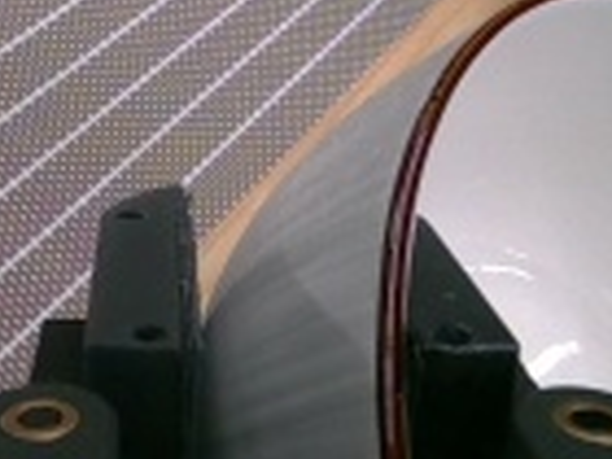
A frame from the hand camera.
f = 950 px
- Nearer to camera: pixel (x=273, y=443), or pixel (x=85, y=295)?
[A] pixel (x=273, y=443)
[B] pixel (x=85, y=295)
- A
- Does the camera see pixel (x=286, y=76) from a shorter distance than pixel (x=391, y=413)?
[A] No
[B] Yes
- A
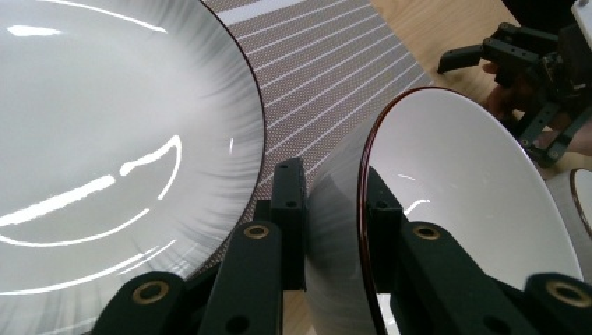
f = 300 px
- Nearer to camera: pixel (x=482, y=194), or the larger bowl at (x=105, y=152)?
[A] the larger bowl at (x=105, y=152)
[B] pixel (x=482, y=194)
- A
- Does the camera see pixel (x=497, y=35) from a shorter distance than pixel (x=400, y=155)?
[A] No
[B] Yes
- A
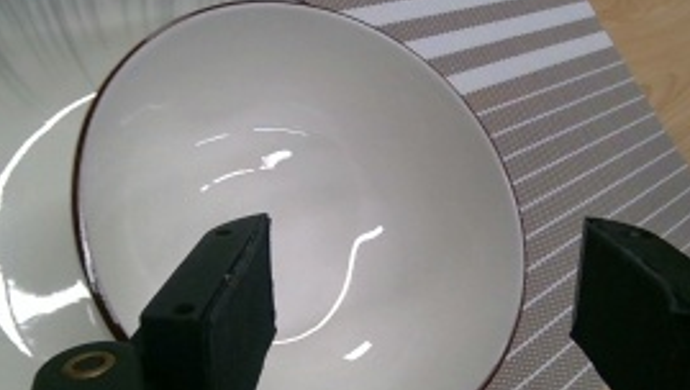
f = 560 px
- Nearer to camera: the bowl at (x=301, y=219), or pixel (x=483, y=44)?
[A] the bowl at (x=301, y=219)
[B] pixel (x=483, y=44)
- A
- Does the camera see pixel (x=527, y=14) from a shorter distance than pixel (x=686, y=386)?
[A] No
[B] Yes
- A
